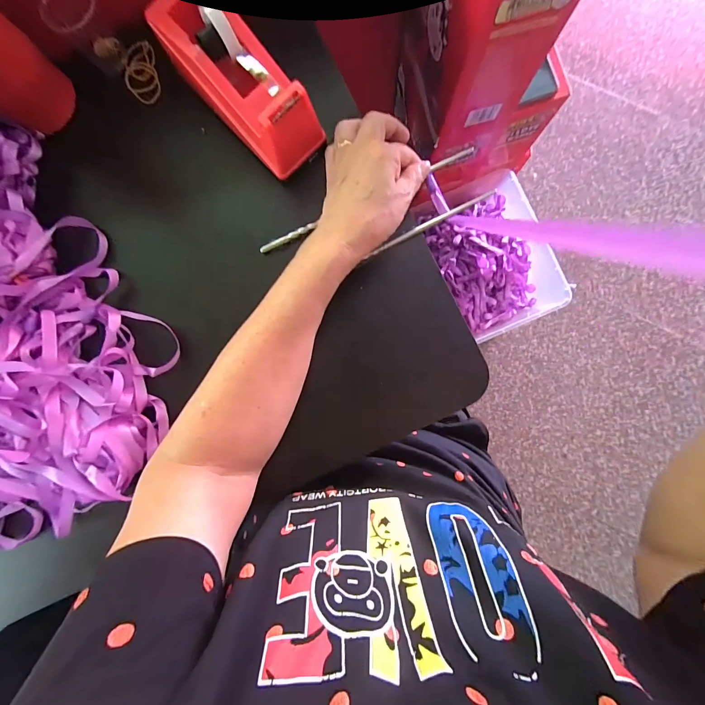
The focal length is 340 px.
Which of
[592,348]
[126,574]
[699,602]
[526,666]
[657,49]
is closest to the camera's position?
[526,666]

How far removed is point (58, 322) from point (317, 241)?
0.261m

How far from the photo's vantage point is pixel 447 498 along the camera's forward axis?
0.269 meters

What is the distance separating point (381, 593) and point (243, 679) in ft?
0.277

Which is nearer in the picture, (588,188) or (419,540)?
(419,540)

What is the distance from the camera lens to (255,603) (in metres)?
0.189

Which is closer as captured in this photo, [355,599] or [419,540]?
[355,599]

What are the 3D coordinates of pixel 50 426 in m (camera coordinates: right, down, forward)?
(-0.264, 0.064, 0.295)

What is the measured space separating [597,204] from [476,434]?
1091 mm

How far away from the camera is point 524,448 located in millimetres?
1059

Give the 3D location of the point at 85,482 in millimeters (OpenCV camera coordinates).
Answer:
(-235, 114, 297)

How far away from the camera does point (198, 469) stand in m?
0.247

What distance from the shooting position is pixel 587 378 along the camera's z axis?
1.062m

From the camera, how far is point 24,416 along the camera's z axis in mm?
299

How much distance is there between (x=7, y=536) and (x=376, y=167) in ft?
1.598

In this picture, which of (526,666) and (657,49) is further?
(657,49)

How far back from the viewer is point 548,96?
51.0 centimetres

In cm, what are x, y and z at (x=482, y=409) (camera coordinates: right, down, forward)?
(40.7, 17.8, 105.9)

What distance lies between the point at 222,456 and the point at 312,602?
11.8 centimetres

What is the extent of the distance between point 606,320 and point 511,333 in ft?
1.033

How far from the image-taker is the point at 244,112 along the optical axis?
285 mm

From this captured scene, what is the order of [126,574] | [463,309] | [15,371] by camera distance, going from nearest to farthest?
[126,574], [15,371], [463,309]

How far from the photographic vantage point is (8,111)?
0.315m
